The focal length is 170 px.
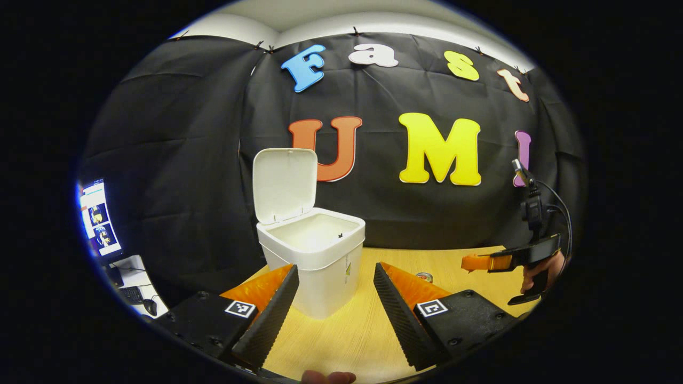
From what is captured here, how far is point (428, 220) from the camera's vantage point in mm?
624

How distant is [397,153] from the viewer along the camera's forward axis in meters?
0.598

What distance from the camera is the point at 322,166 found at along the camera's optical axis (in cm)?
68.6

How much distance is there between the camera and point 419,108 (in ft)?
1.758

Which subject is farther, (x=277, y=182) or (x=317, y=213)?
(x=317, y=213)

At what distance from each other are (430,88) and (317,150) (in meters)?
0.581

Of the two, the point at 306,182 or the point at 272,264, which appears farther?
the point at 306,182

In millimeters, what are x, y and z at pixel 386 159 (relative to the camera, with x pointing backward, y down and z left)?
(-615, -159, -171)

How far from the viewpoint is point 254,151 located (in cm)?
69.9

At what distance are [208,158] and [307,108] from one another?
51.7 cm

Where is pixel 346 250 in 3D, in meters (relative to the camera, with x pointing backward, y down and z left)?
(-0.329, 0.124, -0.010)

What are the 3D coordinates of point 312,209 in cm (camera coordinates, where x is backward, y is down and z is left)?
(-50.9, 4.3, 8.7)

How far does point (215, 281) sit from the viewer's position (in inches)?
23.47

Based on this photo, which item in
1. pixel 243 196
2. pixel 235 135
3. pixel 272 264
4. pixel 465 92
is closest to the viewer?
pixel 272 264

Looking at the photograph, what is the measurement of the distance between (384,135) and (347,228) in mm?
422

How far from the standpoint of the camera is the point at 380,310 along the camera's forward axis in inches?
14.77

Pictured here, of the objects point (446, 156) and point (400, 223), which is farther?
point (400, 223)

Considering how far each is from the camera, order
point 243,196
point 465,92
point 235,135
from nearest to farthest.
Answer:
point 465,92 < point 235,135 < point 243,196

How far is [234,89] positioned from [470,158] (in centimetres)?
113.6

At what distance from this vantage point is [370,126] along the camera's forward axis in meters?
0.611

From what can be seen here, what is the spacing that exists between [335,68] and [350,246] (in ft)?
2.778

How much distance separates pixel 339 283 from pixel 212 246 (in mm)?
668

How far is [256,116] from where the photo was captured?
0.661 metres
